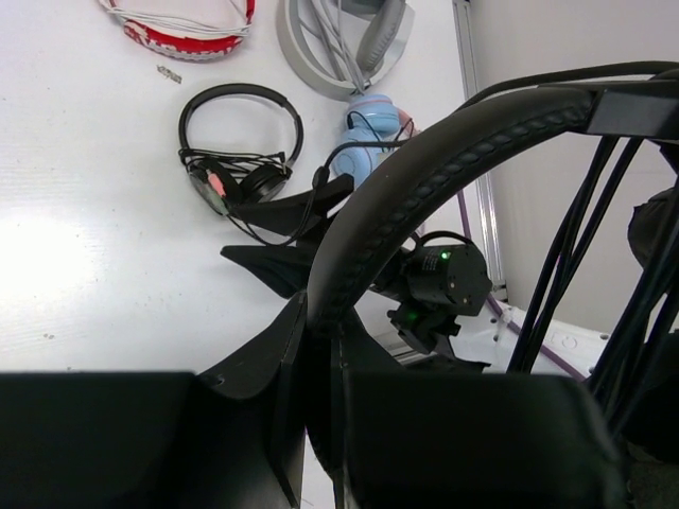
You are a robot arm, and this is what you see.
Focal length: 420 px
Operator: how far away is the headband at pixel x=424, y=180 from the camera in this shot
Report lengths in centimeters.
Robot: 9.3 cm
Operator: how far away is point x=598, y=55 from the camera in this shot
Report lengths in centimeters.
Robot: 69.2 cm
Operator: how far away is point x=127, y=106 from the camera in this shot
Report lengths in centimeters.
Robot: 49.1 cm
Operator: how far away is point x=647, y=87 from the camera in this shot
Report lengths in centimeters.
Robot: 8.9 cm
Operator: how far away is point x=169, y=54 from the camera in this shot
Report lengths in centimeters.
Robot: 51.0 cm
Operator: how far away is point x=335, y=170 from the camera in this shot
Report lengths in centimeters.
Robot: 62.6 cm
